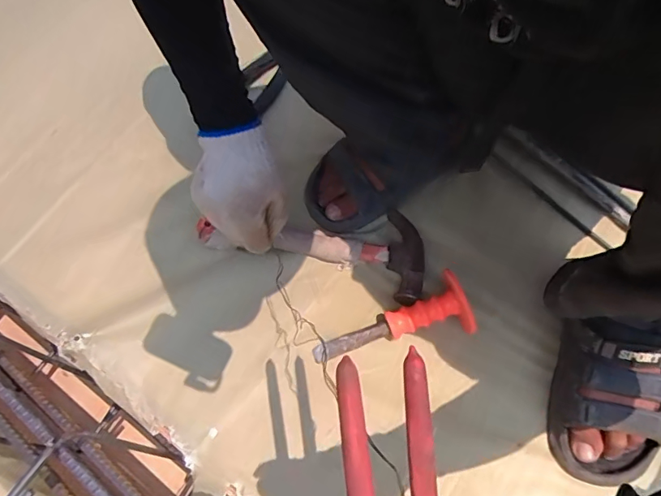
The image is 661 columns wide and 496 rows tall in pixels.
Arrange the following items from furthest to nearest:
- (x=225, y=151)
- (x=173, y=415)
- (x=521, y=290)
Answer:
(x=521, y=290)
(x=173, y=415)
(x=225, y=151)

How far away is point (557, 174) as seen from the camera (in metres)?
0.68

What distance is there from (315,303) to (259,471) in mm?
199

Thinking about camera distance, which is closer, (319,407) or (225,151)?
(225,151)

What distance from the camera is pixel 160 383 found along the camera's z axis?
556 mm

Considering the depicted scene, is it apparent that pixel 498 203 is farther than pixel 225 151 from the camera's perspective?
Yes

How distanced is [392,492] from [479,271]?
0.28m

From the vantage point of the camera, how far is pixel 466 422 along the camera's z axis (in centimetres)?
54.7

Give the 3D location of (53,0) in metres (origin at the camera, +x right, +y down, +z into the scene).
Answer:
(-0.632, -0.565, 1.097)

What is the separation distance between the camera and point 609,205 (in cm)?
66.0

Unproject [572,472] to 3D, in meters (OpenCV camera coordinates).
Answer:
(0.255, 0.236, 0.507)

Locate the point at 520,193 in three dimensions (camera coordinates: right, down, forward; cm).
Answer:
(26.1, -7.5, 66.2)

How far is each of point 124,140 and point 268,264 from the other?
28.1cm

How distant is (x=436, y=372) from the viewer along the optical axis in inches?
22.41

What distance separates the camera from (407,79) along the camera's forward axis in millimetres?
459

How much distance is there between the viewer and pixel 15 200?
0.66 metres

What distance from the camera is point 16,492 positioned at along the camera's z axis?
0.36m

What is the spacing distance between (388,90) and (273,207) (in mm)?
170

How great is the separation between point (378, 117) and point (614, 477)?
0.45 meters

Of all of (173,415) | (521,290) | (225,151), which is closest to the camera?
(225,151)

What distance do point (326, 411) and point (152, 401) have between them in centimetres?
20.0

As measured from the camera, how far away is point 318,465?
1.731ft

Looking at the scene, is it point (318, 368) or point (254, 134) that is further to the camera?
point (318, 368)
